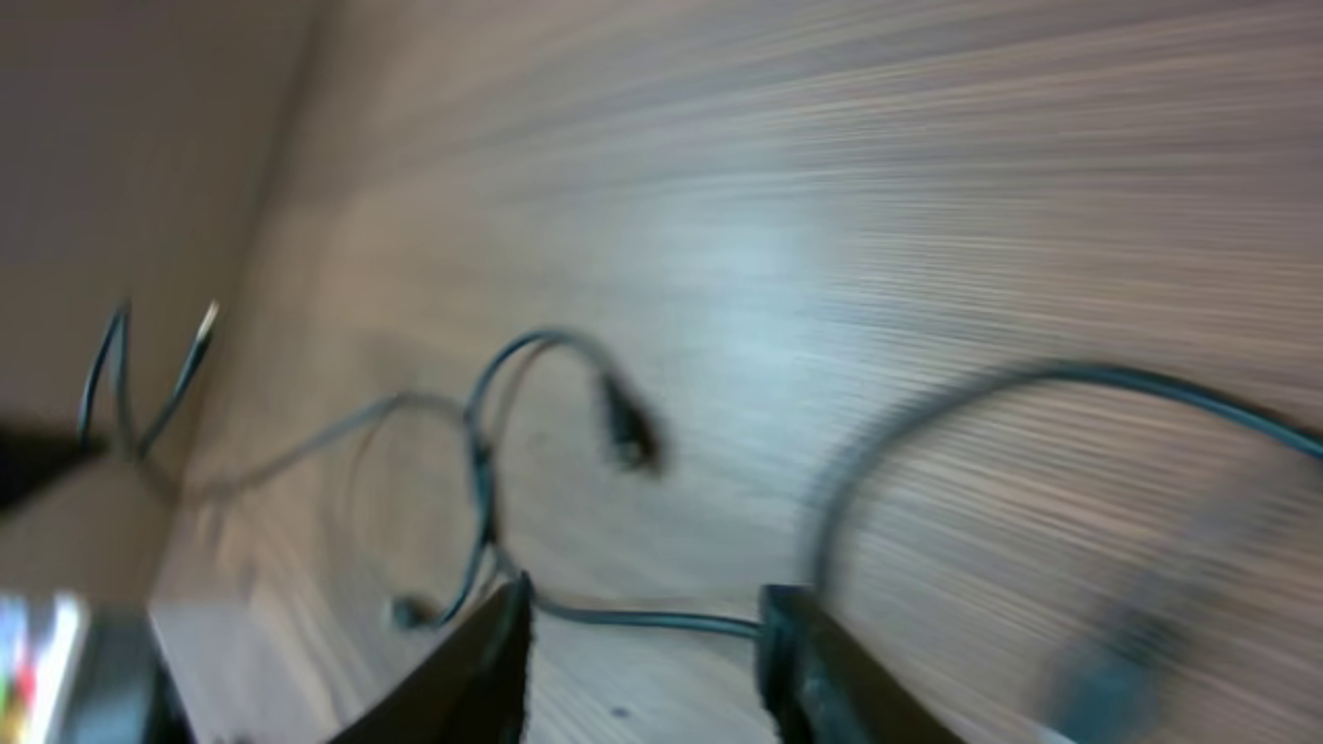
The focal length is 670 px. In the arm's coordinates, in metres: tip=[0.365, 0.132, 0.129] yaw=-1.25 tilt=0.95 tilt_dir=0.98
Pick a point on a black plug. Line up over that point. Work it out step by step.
Black plug: at (631, 430)
Where the gripper would land: (970, 585)
Gap right in the image ≈ -0.141 m
Gap up in the image ≈ 0.063 m
Image right, in the arm's axes = (cos(yaw), sin(yaw)) = (cos(-1.25), sin(-1.25)) = (0.315, -0.949)
Image up, in the arm's axes = (-sin(yaw), cos(yaw)) = (0.949, 0.315)
Move = gap right × image right + gap up × image up = -0.141 × (0.315, -0.949) + 0.063 × (0.949, 0.315) = (0.015, 0.154) m
Target = tip + move = (0.365, 0.132) + (0.015, 0.154) = (0.380, 0.286) m
Distance to move = √(0.015² + 0.154²) = 0.155 m
Lined up before moving (within 0.02 m)? 0.155 ≥ 0.02, so no
